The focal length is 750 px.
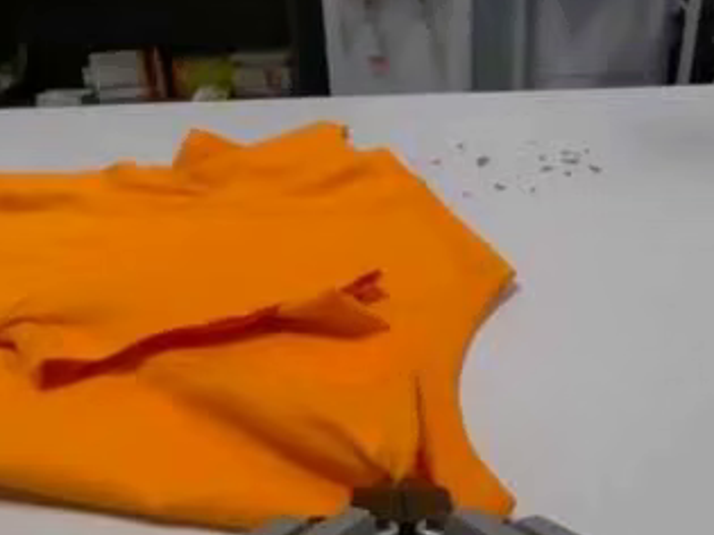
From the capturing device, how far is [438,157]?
1.619ft

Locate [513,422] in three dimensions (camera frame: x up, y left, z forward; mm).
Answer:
(-55, -55, 262)

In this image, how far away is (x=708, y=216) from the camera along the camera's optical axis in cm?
39.0

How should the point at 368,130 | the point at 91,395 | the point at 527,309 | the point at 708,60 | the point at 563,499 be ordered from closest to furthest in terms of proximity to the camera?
the point at 563,499, the point at 91,395, the point at 527,309, the point at 368,130, the point at 708,60

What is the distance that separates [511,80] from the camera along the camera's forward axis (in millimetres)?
1883

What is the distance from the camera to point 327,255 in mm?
382

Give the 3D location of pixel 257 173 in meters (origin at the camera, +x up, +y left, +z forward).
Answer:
(0.059, 0.063, 0.482)

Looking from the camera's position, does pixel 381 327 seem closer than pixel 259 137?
Yes

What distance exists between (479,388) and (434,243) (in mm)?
117

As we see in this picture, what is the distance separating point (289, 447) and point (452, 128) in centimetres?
34.9

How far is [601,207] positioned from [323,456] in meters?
0.24

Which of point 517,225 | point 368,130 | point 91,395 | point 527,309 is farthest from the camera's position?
point 368,130

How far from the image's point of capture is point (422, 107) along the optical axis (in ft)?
1.93

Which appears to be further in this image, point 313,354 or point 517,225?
point 517,225

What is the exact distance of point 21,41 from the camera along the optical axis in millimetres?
2048

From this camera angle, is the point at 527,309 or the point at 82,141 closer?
the point at 527,309

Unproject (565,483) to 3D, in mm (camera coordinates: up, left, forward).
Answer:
(-69, -66, 233)

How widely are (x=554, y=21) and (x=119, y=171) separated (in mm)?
1556

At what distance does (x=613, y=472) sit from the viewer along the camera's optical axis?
237mm

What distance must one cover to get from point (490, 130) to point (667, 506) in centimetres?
35.4

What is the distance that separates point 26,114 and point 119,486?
1.686 ft

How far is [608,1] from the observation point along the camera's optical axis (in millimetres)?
1779

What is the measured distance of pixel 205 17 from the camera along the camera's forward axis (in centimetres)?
194.5
